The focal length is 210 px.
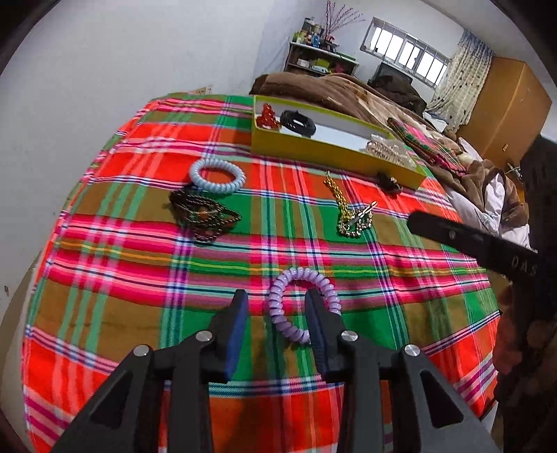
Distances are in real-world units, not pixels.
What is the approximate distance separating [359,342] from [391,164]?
261mm

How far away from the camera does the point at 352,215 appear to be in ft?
0.668

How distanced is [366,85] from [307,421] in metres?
1.994

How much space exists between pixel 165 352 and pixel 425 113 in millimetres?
2828

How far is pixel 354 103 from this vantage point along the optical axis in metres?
0.564

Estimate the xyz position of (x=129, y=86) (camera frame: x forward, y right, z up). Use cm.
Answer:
(52.2, -56.5, 59.6)

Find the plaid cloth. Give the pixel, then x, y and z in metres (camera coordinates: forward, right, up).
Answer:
(115, 289), at (0.111, -0.107, -0.034)

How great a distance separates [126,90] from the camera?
0.523 m

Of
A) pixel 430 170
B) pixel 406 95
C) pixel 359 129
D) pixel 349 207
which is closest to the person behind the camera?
pixel 349 207

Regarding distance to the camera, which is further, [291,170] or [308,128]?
[308,128]

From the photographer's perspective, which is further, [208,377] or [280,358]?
[280,358]

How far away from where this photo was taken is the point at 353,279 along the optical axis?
0.160 meters

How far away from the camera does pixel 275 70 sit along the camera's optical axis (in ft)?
5.366

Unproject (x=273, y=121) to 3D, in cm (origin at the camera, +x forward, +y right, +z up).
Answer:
(27.1, -0.2, 16.8)

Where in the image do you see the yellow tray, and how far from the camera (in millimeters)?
[334,159], 243 millimeters

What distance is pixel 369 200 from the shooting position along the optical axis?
0.229 meters

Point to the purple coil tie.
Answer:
[302, 304]

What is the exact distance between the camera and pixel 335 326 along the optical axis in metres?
0.083

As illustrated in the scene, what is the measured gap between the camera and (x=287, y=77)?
0.462 m

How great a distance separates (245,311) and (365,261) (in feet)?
0.393
